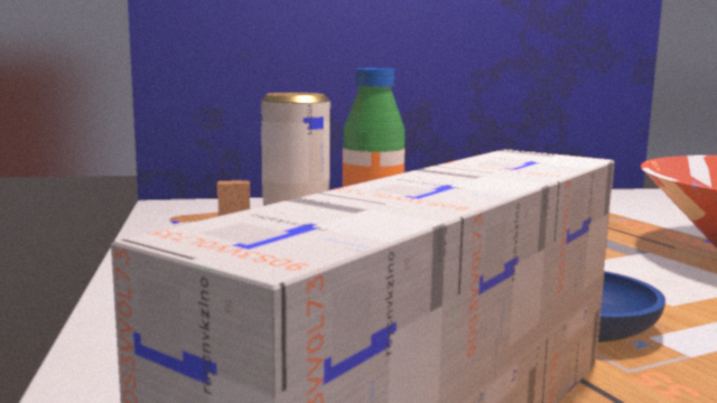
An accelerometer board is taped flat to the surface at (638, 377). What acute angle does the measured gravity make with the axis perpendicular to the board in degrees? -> 0°
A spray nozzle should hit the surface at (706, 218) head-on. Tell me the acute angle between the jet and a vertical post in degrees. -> 45°
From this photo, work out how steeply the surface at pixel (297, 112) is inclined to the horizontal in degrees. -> 90°
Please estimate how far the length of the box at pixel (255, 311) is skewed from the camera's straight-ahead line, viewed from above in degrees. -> 36°
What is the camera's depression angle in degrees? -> 12°
